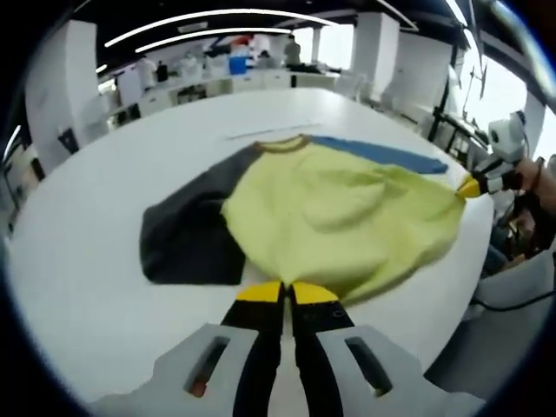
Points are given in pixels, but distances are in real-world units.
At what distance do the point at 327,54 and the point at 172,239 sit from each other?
629.9 cm

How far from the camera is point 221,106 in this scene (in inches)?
26.27

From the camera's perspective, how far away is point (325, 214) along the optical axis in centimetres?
22.1

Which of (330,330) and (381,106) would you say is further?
(381,106)

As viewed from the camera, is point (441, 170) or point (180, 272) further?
point (441, 170)

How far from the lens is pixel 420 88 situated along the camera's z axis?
285.0 centimetres

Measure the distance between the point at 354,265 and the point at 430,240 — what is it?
14.5 centimetres

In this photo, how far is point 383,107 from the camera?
2.914 m

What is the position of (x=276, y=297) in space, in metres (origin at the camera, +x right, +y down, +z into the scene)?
(-0.004, 0.051, 0.091)

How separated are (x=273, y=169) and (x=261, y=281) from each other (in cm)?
19.9

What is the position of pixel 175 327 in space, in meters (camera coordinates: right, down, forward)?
(-0.118, 0.133, 0.139)

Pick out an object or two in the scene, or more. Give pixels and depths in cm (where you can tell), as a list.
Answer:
- sweatshirt (347, 208): 23.1 cm
- dark grey sleeve (187, 235): 21.8 cm
- white table (87, 261)

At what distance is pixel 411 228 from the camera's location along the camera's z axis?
22.6cm

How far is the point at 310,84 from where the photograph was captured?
9.322 feet

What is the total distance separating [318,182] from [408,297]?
0.223m

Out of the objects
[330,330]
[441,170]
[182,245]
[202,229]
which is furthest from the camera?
[441,170]

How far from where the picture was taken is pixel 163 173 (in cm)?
32.7

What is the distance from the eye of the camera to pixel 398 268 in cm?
18.6
